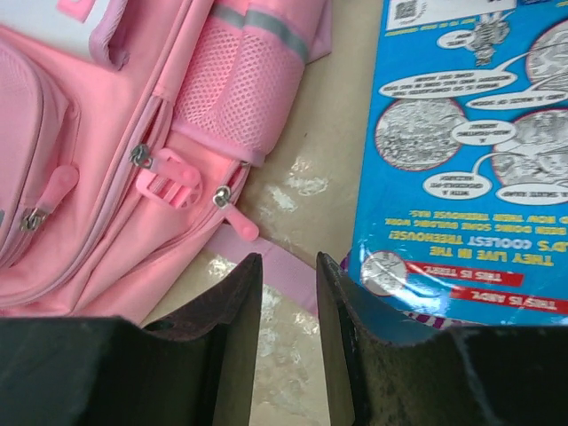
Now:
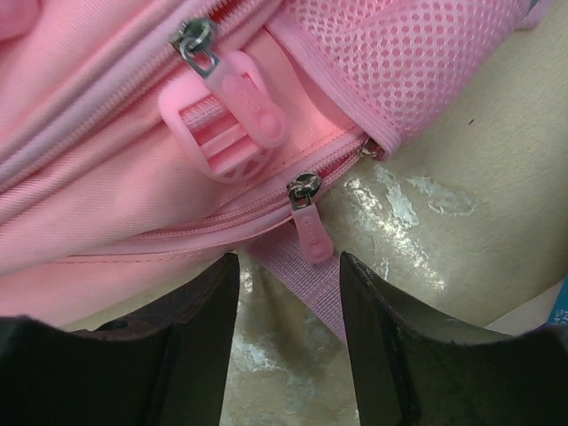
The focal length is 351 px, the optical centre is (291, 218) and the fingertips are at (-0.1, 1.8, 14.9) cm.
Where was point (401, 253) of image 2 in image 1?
[294, 228]
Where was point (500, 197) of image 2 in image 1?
[338, 172]
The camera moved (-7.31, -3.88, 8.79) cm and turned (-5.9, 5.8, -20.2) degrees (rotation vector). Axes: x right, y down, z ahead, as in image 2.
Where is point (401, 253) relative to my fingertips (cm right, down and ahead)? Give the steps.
Match in image 1: (294, 228)
Lens distortion: small
Without the rotation = (294, 228) rotated by (5.9, -5.8, 20.2) degrees = (262, 187)
Shift in x = 262 − 401 = -139 px
Pixels from centre = 262 − 291 = -29 px
Depth = (focal length × move right − pixels from centre × move ahead) ÷ shift = (351 × (-7.31) − (-29) × 8.79) ÷ (-139) = (-2565.81 − (-254.91)) ÷ (-139) = -2310.9 ÷ (-139) = 16.6 cm
Right of the camera = (x − centre x) × depth ÷ focal length = (401 − 291) × 16.6 ÷ 351 = 5.2 cm
Down from the camera = (y − centre y) × depth ÷ focal length = (253 − 218) × 16.6 ÷ 351 = 1.7 cm
From the fingertips = (right, down, depth) − fingertips = (5.2, 1.7, 16.6) − (-0.1, 1.8, 14.9) = (5.3, -0.1, 1.7) cm
Between the fingers? no
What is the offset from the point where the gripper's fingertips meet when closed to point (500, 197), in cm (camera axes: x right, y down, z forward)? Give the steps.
Match in image 1: (338, 172)
Lens distortion: small
Without the rotation = (338, 172) rotated by (5.9, -5.8, 20.2) degrees = (323, 149)
Shift in x = 323 − 500 = -177 px
Pixels from centre = 323 − 291 = 32 px
Depth = (focal length × move right − pixels from centre × move ahead) ÷ shift = (351 × (-7.31) − 32 × 8.79) ÷ (-177) = (-2565.81 − 281.28) ÷ (-177) = -2847.09 ÷ (-177) = 16.1 cm
Right of the camera = (x − centre x) × depth ÷ focal length = (500 − 291) × 16.1 ÷ 351 = 9.6 cm
Down from the camera = (y − centre y) × depth ÷ focal length = (197 − 218) × 16.1 ÷ 351 = -1.0 cm
From the fingertips = (right, down, depth) − fingertips = (9.6, -1.0, 16.1) − (-0.1, 1.8, 14.9) = (9.7, -2.8, 1.2) cm
Between the fingers? no
